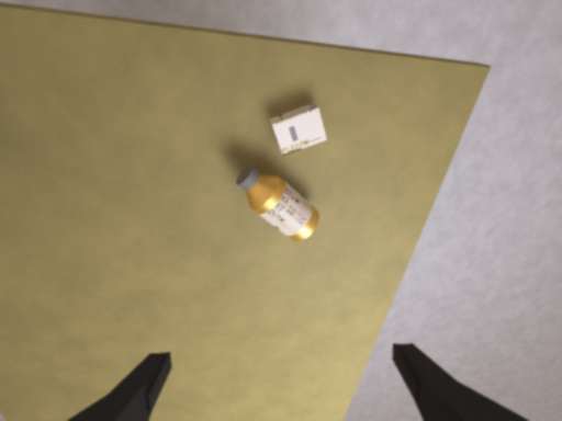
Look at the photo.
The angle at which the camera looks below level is 57 degrees.
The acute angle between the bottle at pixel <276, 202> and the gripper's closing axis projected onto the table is 48 degrees.
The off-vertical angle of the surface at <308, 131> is 90 degrees.
